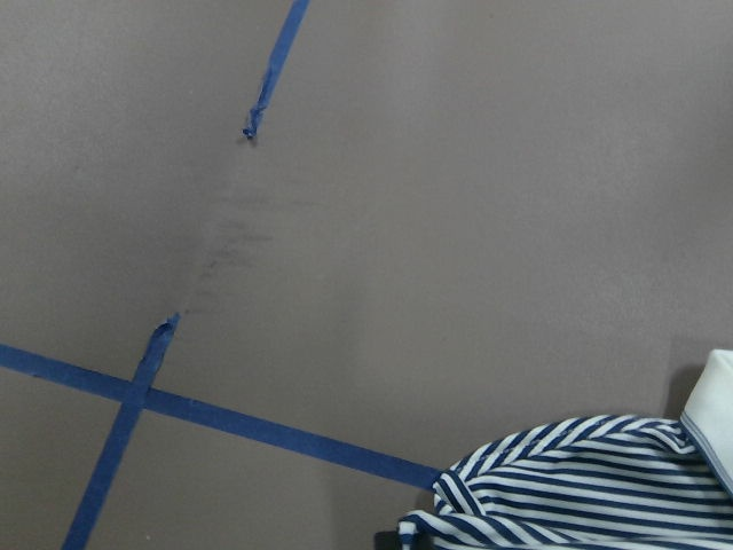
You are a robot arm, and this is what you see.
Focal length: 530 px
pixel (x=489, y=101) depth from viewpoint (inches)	13
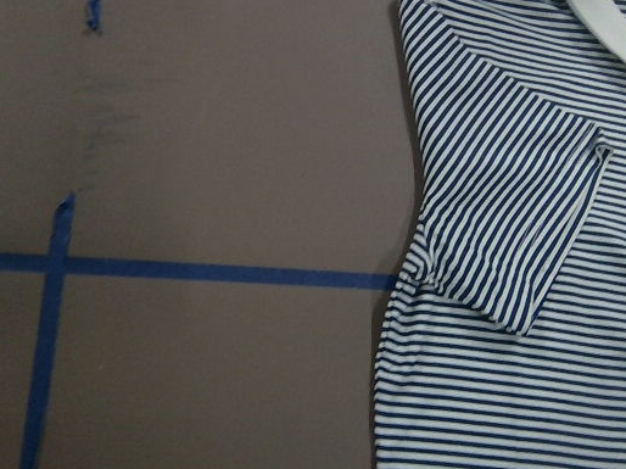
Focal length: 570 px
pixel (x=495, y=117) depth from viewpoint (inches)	15
